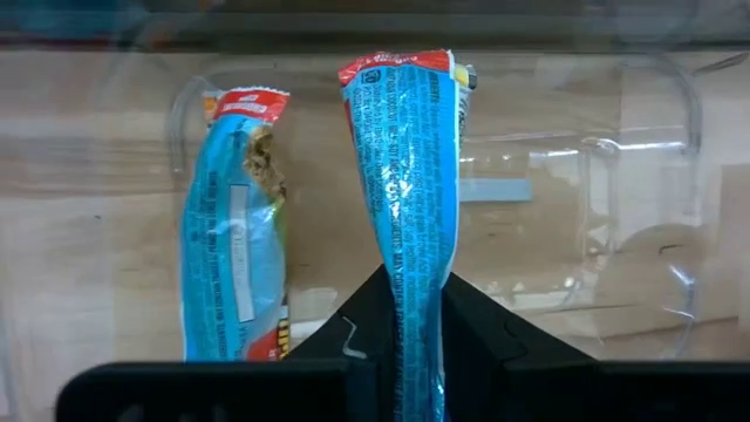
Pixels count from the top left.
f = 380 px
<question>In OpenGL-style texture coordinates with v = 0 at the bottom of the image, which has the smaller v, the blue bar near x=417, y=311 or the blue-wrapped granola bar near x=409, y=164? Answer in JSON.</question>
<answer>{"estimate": "the blue bar"}</answer>
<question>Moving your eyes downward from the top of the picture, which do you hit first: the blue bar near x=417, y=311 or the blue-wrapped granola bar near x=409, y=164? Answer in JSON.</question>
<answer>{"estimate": "the blue-wrapped granola bar"}</answer>
